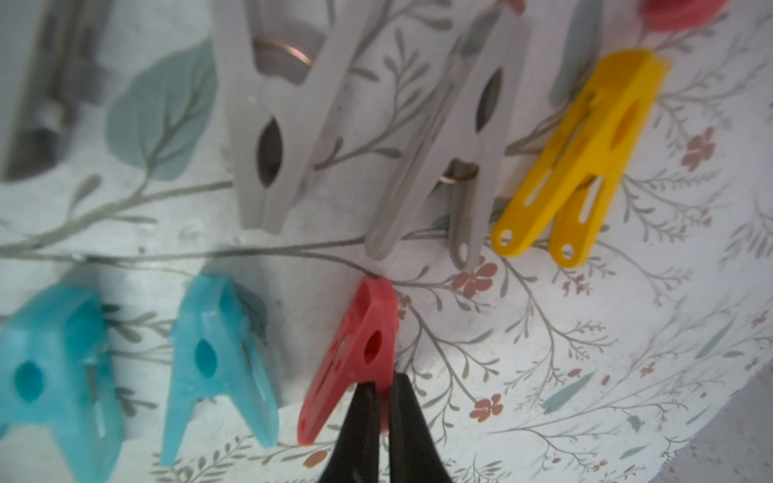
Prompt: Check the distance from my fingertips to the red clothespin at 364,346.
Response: 30 millimeters

